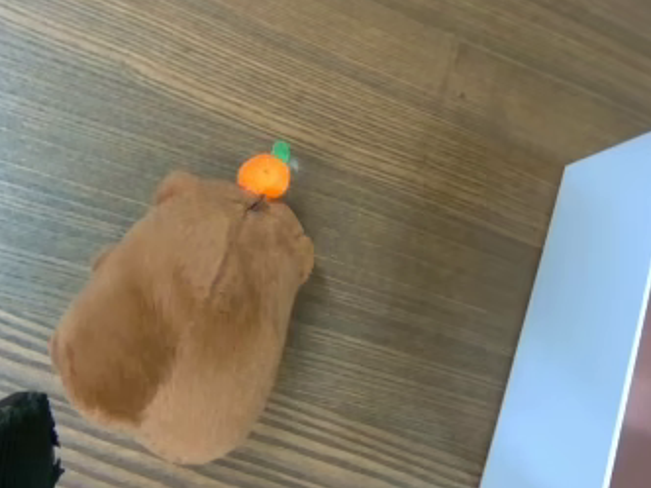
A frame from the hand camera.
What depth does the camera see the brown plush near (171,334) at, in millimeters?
218 mm.
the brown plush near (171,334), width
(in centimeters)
It's about 7.8 cm across.
